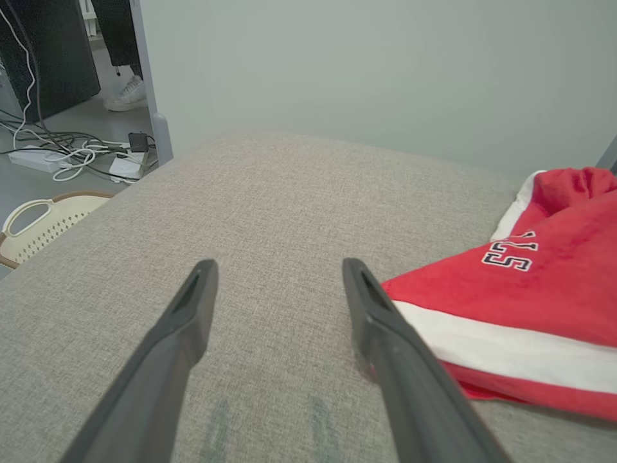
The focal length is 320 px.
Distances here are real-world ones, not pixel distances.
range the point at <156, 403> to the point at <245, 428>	4 inches
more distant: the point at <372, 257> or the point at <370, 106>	the point at <370, 106>
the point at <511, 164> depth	26 inches
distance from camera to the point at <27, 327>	7 inches
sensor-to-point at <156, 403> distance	2 inches
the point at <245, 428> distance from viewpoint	6 inches
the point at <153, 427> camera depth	2 inches
